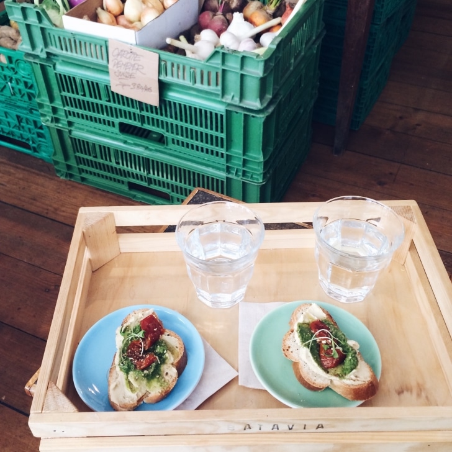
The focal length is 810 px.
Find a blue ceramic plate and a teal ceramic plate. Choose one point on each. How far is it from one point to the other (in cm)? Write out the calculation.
Blue ceramic plate: at (105, 351), depth ≈ 97.5 cm
Teal ceramic plate: at (282, 366), depth ≈ 96.2 cm
Gap in the image plane ≈ 21.3 cm
Depth gap = 97.5 - 96.2 = 1.3 cm
Straight-line distance = √(gap in the image plane² + depth gap²) = √(21.3² + 1.3²) = 21.3 cm
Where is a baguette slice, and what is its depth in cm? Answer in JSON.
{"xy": [141, 385], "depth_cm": 92.1}
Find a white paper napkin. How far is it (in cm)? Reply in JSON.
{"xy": [244, 338], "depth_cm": 99.7}
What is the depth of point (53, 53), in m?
1.540
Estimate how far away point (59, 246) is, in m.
1.724
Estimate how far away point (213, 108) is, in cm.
144.2
